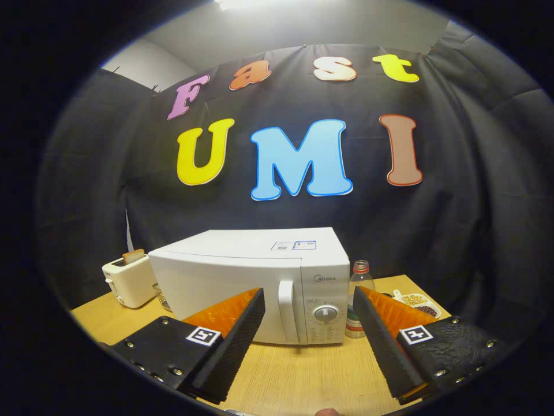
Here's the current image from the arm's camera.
the spot at (461, 221) camera depth (centimeters): 42.2
the spot at (203, 236) z-depth (centimeters): 50.3
shallower of the spot at (279, 100) and the spot at (450, 200): spot at (450, 200)
line length the spot at (450, 200) to the spot at (203, 236) (centimeters): 81.2
the spot at (193, 135) distance to camera (centimeters): 76.5
direct distance the spot at (461, 221)–the spot at (245, 100) (centimeters): 102.1
